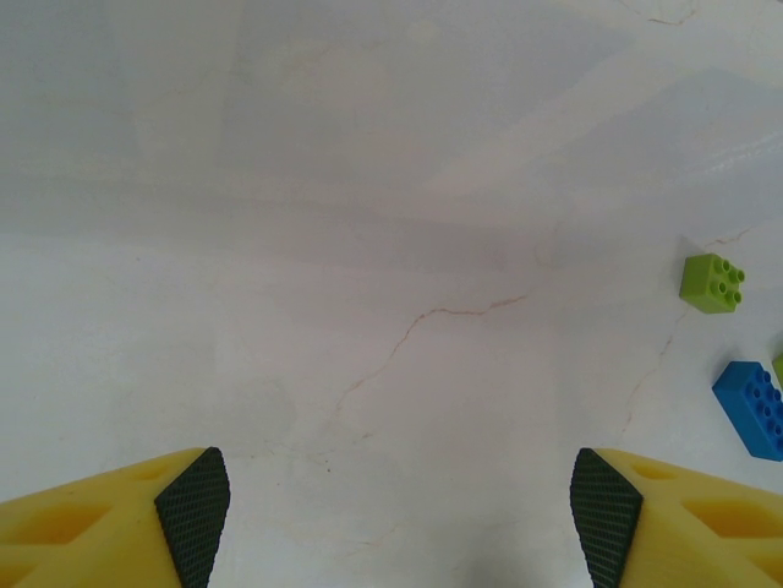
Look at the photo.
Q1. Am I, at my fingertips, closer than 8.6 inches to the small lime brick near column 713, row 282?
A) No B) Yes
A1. A) No

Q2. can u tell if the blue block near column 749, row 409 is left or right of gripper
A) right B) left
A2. A) right

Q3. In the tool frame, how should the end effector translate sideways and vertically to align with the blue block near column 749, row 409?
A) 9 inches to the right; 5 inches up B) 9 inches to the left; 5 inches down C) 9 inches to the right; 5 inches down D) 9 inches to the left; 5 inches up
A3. C) 9 inches to the right; 5 inches down

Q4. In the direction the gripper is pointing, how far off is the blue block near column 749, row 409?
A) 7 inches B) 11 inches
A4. A) 7 inches

